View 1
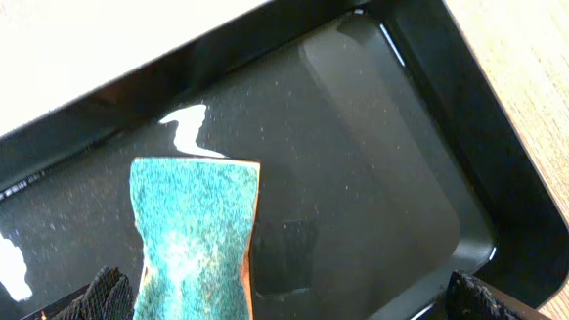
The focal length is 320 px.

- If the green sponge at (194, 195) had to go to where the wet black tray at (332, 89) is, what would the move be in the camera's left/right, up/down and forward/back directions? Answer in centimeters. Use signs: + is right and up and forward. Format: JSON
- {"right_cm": 6.5, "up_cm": 5.7, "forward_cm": 4.5}
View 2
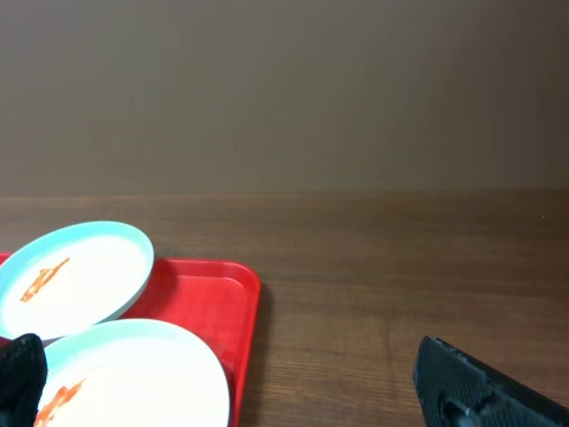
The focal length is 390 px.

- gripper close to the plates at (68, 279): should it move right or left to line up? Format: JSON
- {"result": "left"}
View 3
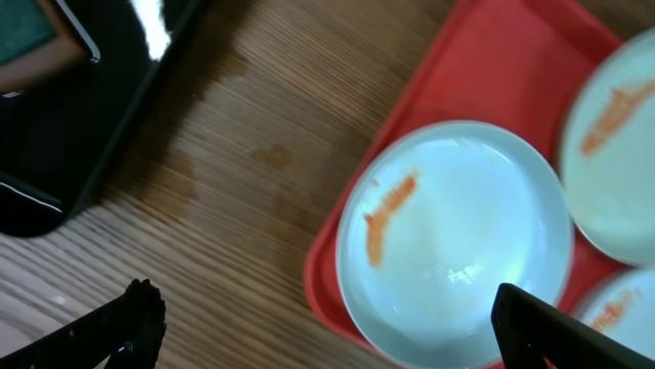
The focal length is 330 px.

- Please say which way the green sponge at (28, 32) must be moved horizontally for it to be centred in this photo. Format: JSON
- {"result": "right"}
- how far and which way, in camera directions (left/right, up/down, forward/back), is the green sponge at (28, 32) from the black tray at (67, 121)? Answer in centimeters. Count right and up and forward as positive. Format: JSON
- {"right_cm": -0.2, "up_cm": 4.5, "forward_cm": -2.5}
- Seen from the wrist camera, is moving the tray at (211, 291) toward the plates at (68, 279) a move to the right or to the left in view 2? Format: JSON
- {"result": "left"}
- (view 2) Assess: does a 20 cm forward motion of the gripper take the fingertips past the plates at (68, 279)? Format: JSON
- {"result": false}
